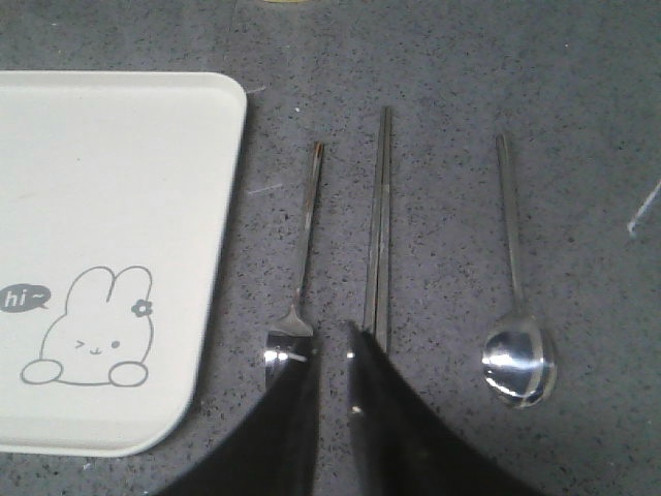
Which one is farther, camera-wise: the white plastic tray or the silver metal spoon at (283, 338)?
The white plastic tray.

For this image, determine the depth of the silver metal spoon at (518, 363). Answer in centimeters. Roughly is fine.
27 centimetres.

